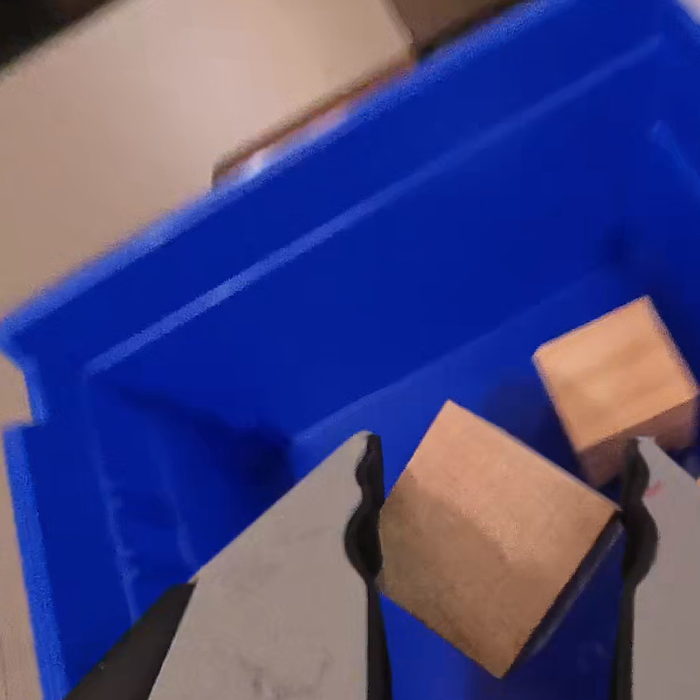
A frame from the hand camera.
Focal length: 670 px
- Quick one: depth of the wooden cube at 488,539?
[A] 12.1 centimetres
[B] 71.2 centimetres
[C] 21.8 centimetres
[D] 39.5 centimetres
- A
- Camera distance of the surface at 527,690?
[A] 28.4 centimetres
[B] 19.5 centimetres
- B
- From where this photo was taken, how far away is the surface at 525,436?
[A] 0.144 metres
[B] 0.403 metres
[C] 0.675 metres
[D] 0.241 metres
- D
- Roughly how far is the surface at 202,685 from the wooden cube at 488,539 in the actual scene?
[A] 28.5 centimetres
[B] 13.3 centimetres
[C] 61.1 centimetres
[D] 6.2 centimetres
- D
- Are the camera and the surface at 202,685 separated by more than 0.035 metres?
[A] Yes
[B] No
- A
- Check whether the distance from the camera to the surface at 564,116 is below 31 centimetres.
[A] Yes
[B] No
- A
